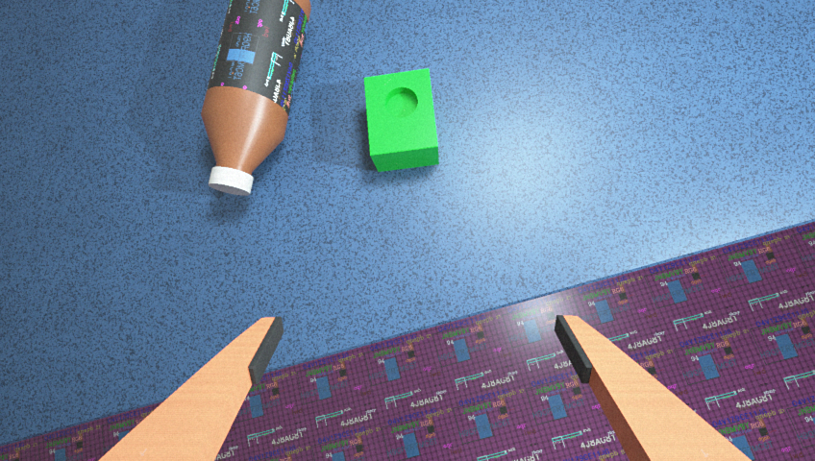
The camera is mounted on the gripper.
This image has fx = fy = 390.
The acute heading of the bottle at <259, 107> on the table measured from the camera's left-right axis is 82°.
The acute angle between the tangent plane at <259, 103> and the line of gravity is 45°.
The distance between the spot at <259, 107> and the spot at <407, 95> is 0.11 metres.
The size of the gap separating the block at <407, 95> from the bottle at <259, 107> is 0.06 metres.
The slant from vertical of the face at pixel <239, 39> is 89°.
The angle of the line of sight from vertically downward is 13°.
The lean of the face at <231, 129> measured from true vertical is 59°.
